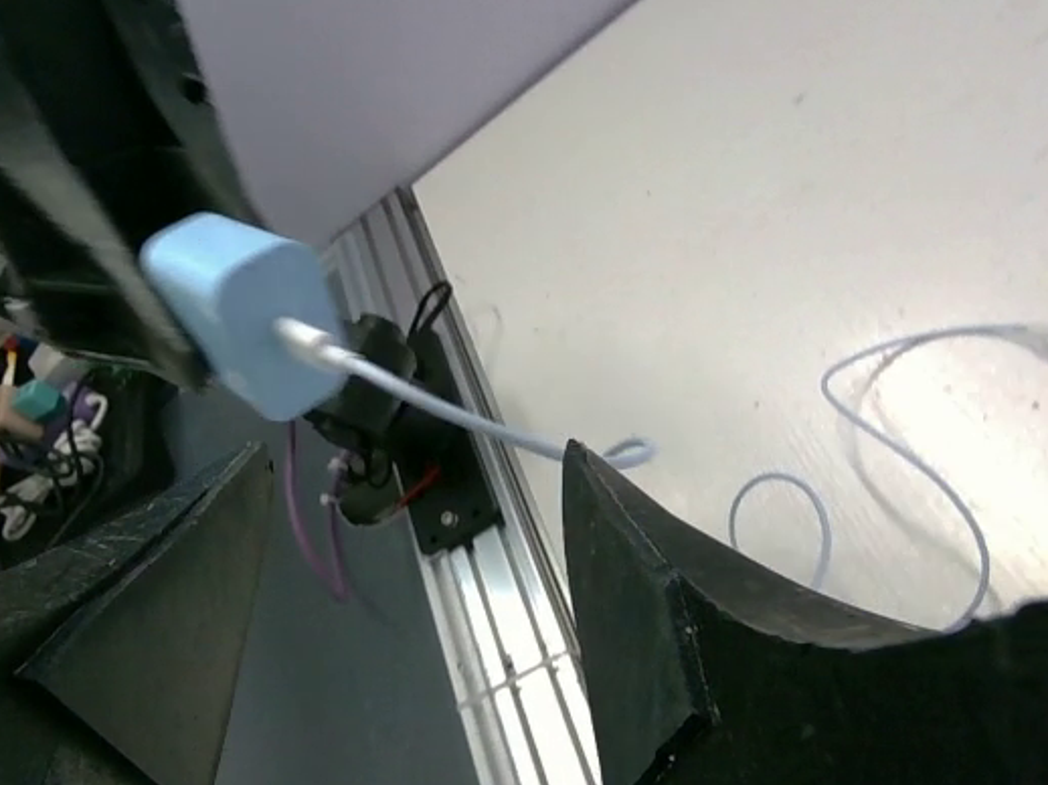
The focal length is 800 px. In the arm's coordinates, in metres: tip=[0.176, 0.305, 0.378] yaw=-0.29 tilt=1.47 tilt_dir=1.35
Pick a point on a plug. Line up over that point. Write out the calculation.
Plug: at (239, 312)
Spot straight below the gripper: (862, 722)
Gap right in the image ≈ -0.036 m
Gap up in the image ≈ 0.040 m
Image right, in the arm's axes = (cos(yaw), sin(yaw)) = (cos(-0.29), sin(-0.29)) = (0.958, -0.286)
Image up, in the arm's axes = (-sin(yaw), cos(yaw)) = (0.286, 0.958)
Move = gap right * image right + gap up * image up = -0.036 * (0.958, -0.286) + 0.040 * (0.286, 0.958) = (-0.023, 0.049) m
New position = tip + move = (0.176, 0.305) + (-0.023, 0.049) = (0.153, 0.354) m
Length of the move = sqrt((-0.023)^2 + 0.049^2) = 0.054 m
Lined up already (within 0.02 m)? 0.054 >= 0.02, so no
